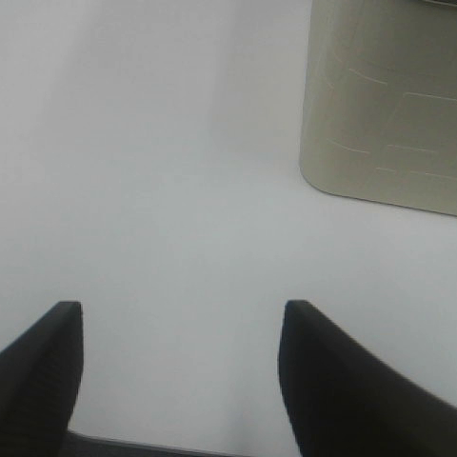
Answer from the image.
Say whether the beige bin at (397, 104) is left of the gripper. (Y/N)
N

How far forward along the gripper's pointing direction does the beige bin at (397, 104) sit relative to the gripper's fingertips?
20.9 centimeters forward.

